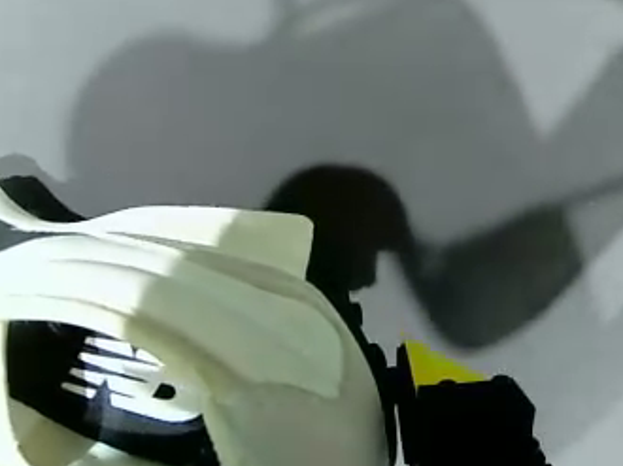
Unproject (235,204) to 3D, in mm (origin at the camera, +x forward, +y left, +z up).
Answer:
(185, 36, 13)

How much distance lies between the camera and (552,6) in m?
0.17

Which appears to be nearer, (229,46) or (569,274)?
(229,46)

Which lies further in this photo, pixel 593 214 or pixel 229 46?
pixel 593 214

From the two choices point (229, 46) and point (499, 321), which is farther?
point (499, 321)

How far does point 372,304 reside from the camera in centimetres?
19.5

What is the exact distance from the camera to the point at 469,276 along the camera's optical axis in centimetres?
19.6

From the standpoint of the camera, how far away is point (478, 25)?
0.578 ft

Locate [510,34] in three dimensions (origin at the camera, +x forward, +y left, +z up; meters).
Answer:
(0.177, -0.105, 0.107)

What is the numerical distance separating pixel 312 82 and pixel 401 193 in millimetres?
68

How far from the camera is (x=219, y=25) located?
0.17 m

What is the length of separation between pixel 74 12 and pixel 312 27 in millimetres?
135

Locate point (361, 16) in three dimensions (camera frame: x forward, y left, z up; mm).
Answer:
(174, -21, 106)

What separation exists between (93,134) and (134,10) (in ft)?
0.22

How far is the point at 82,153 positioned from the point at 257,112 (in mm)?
95

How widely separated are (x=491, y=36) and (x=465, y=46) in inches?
0.71

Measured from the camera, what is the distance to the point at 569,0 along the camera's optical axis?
17.4 cm

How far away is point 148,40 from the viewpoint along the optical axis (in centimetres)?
17.1

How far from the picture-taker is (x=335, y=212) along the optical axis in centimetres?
18.8

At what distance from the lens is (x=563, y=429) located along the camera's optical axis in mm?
217

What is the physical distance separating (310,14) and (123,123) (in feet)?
0.35
